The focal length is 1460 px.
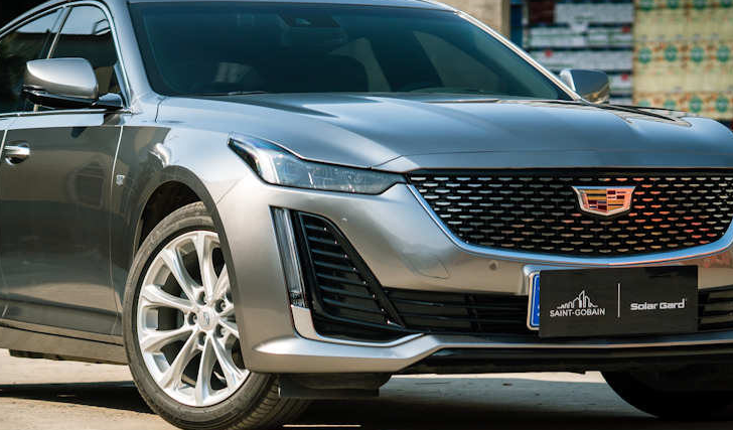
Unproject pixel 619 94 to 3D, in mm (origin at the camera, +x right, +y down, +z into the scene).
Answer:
(3158, -1507, 18227)

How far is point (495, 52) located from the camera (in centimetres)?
598

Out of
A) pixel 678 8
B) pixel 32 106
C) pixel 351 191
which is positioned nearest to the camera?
pixel 351 191

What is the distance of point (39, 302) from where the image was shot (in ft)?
18.0

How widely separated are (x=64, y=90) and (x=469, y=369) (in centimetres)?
183

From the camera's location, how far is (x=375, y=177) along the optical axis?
4210mm

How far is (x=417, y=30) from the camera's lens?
5.87 meters

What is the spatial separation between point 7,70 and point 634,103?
13.0 metres

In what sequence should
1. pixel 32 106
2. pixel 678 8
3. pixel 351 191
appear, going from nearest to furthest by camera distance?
pixel 351 191, pixel 32 106, pixel 678 8

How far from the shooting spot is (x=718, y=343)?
454cm

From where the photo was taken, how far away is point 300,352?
422 cm

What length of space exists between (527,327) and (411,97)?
1.07m

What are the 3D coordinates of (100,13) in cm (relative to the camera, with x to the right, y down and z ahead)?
(-103, -78, 565)

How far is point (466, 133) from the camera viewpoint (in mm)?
4368

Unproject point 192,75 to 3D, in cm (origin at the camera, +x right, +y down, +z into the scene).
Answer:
(-62, -50, 522)

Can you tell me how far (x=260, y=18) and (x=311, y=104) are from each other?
992 mm

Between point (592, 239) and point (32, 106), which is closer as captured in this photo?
point (592, 239)

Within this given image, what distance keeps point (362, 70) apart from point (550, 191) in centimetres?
130

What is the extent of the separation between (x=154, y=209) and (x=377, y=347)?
1.06 metres

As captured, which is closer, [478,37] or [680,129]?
[680,129]

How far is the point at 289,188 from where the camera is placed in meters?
4.24

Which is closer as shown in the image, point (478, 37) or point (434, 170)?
point (434, 170)

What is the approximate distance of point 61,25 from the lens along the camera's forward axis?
599 centimetres
